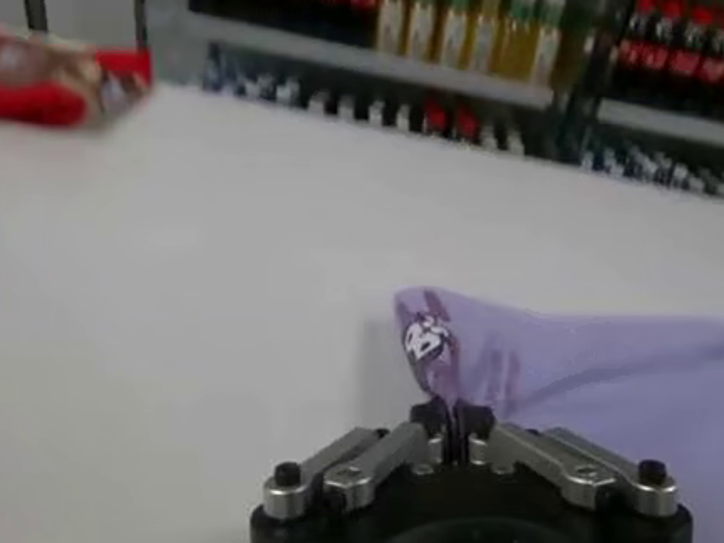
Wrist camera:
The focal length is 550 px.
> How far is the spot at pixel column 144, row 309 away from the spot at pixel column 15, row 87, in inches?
Roughly 10.0 inches.
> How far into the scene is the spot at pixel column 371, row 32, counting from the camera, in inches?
Close to 50.3 inches.
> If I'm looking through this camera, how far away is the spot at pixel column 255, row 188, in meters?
Maybe 0.420 meters.
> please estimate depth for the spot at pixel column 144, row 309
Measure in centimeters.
The camera is 29.1 centimeters from the spot at pixel column 144, row 309.
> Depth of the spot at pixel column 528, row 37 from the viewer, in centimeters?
Somewhere near 123.7 centimeters.
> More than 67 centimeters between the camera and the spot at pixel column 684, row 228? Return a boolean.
False
